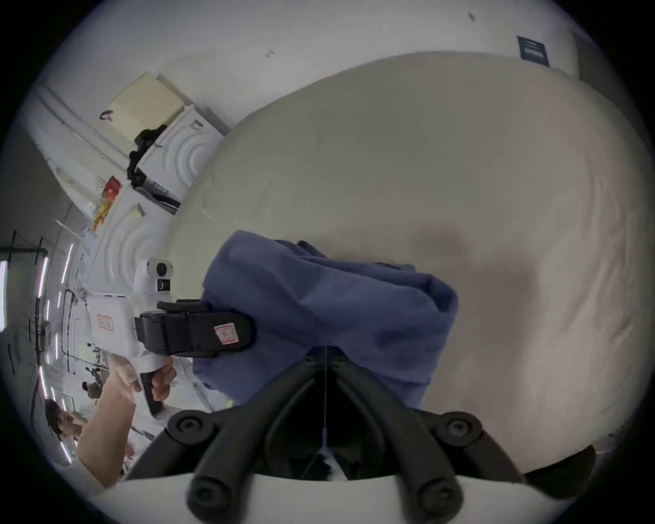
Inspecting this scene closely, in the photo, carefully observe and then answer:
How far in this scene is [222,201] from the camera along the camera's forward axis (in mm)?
427

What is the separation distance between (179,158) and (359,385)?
4.188 feet

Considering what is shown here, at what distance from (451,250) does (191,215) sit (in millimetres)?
706

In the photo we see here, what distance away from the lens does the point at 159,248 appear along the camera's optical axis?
0.691 meters

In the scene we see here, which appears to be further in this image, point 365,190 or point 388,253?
point 365,190

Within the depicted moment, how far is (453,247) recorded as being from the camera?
15.4 centimetres

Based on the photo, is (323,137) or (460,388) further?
(323,137)

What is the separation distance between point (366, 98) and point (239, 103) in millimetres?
1062

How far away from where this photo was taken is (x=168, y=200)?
31.87 inches

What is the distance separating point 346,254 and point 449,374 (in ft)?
0.497

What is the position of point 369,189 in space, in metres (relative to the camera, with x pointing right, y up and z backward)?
(0.051, 0.089, -0.222)

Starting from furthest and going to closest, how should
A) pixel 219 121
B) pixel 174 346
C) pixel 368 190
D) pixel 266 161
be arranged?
pixel 219 121
pixel 266 161
pixel 368 190
pixel 174 346

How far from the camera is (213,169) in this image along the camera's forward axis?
655 mm

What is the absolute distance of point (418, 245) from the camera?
17.1 cm

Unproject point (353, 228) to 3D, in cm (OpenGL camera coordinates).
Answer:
(2.8, 3.8, -21.2)

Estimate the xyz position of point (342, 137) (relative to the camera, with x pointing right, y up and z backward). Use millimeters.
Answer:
(26, 217, -293)

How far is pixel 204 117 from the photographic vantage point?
3.156ft

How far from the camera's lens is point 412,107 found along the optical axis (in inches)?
9.80

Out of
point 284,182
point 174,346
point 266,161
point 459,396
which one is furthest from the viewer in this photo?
point 266,161

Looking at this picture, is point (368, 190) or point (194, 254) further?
point (194, 254)

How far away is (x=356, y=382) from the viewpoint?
6.7 centimetres

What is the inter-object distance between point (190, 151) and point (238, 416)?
1.308 m

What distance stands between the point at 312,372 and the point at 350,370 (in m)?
0.017
